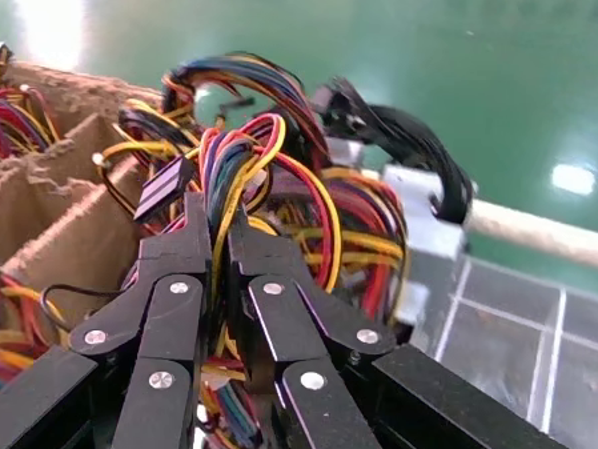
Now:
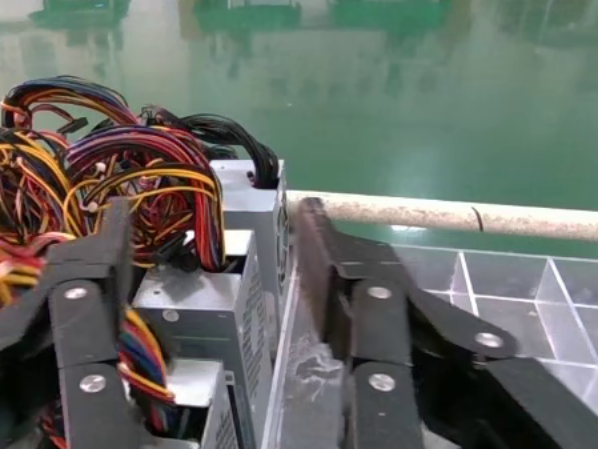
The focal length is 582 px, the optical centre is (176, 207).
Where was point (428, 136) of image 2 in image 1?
out of view
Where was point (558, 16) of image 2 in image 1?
out of view
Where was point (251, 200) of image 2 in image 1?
[429, 235]
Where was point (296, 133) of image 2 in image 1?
[470, 66]
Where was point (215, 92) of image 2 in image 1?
[386, 4]
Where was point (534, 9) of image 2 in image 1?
out of view
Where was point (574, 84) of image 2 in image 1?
out of view
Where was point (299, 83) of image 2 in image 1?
[487, 5]
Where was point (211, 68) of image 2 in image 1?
out of view
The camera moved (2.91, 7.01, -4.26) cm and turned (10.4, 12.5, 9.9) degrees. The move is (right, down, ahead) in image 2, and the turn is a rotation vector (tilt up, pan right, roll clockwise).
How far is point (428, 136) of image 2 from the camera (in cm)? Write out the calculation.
In image 1: out of view, so can't triangulate
Depth ≈ 270.4 cm
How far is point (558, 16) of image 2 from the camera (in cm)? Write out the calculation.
In image 1: out of view, so can't triangulate
Depth ≈ 429.8 cm
